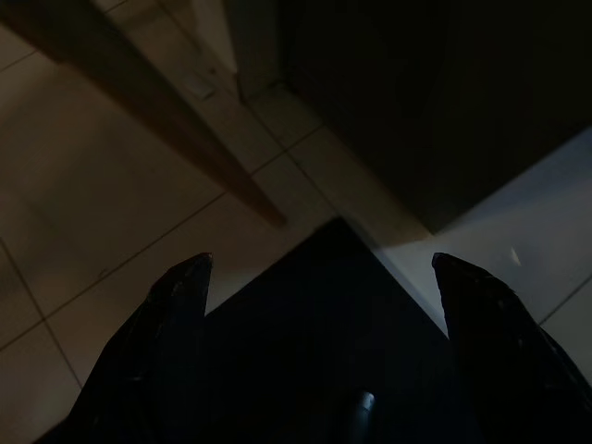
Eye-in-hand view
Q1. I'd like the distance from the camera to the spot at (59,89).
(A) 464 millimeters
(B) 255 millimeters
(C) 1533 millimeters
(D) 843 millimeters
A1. D

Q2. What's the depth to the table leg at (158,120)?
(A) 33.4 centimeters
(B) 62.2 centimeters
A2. A

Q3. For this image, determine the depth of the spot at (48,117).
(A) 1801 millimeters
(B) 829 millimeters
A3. B

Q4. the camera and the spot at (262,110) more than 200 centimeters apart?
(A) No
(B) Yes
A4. A

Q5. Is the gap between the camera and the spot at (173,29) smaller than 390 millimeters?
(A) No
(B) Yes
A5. A

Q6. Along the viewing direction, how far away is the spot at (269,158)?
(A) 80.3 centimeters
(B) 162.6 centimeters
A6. A

